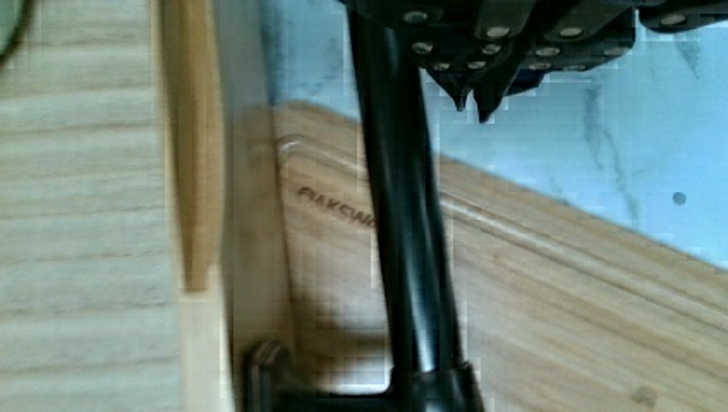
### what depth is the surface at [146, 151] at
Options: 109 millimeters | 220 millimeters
220 millimeters

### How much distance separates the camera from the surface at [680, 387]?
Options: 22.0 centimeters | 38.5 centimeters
22.0 centimeters

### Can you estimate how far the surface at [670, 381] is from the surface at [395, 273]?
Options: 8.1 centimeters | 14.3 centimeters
14.3 centimeters

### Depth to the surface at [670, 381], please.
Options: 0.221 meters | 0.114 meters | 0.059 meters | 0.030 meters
0.221 meters

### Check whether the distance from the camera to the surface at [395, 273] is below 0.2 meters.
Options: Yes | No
Yes

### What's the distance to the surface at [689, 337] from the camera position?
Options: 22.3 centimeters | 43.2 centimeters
22.3 centimeters

